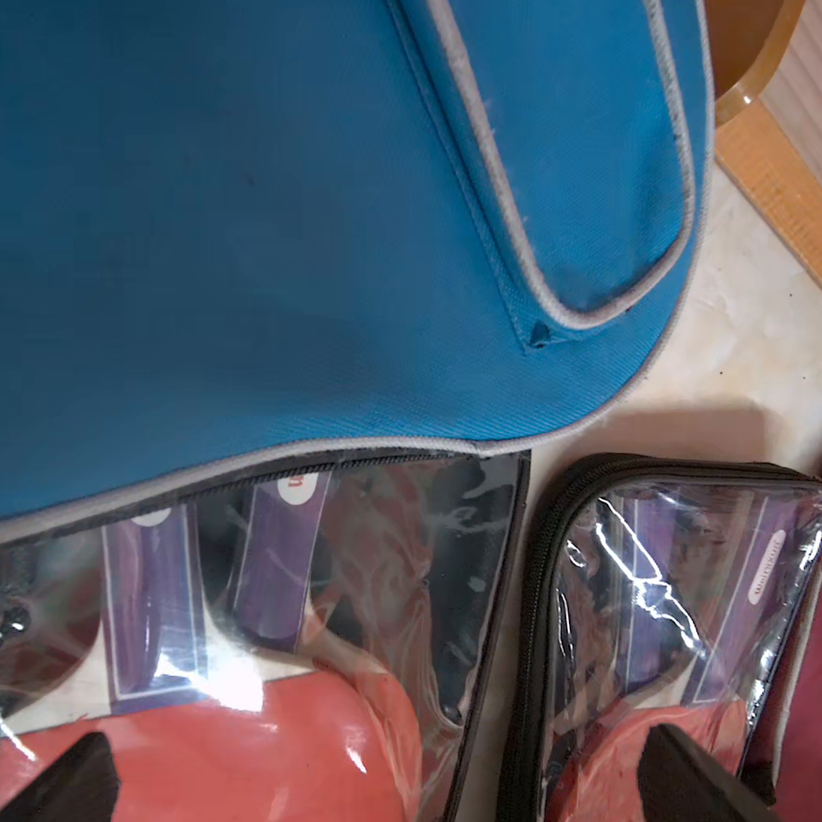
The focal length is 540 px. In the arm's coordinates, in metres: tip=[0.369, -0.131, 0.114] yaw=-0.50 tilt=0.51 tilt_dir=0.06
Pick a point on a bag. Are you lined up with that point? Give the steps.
Bag: pixel (260, 628)
Going straight down, the gripper lands at: (264, 580)
Gap right in the picture ≈ -0.002 m
Gap up in the picture ≈ -0.013 m
Picture right, in the arm's axes = (cos(yaw), sin(yaw)) = (cos(-0.50), sin(-0.50)) = (0.878, -0.479)
Picture up, in the arm's axes = (-sin(yaw), cos(yaw)) = (0.479, 0.878)
Move = gap right · picture right + gap up · picture up = -0.002 · (0.878, -0.479) + (-0.013) · (0.479, 0.878) = (-0.008, -0.010) m
Target = tip + move = (0.369, -0.131) + (-0.008, -0.010) = (0.361, -0.141) m
Distance to move = √((-0.008)² + (-0.010)²) = 0.013 m
Lined up (within 0.02 m)? 0.013 < 0.02, so yes
